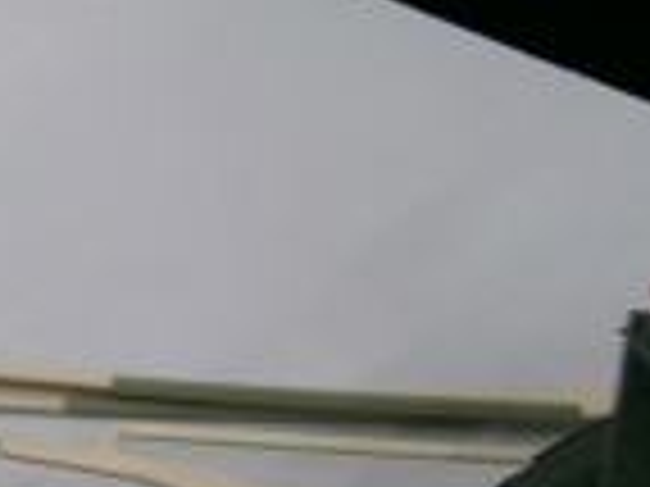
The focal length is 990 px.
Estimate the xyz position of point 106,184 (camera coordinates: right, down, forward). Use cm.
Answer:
(-9.1, -2.5, 40.2)

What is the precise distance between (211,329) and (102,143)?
0.404 ft

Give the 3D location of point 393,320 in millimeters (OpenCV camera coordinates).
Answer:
(23, 28, 367)

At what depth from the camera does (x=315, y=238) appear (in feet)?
1.30

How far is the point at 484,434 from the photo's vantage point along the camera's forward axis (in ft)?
1.09

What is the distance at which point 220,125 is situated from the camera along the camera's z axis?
0.45 metres

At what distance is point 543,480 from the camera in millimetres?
230

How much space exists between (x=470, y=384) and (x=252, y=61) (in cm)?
22.8

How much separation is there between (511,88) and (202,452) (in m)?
0.29

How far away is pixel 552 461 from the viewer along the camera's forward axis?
0.763 feet

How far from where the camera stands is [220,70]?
1.615 ft

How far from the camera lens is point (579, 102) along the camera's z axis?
0.53 m

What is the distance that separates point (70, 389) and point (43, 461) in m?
0.04

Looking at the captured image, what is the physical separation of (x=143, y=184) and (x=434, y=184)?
0.413ft

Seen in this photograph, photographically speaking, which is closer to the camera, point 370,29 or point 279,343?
point 279,343

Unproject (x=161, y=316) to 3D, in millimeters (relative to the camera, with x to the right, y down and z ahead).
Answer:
(-58, 26, 345)

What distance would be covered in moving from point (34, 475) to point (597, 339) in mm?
210

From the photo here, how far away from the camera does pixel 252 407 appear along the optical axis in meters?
0.32

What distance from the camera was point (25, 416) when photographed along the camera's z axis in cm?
29.7
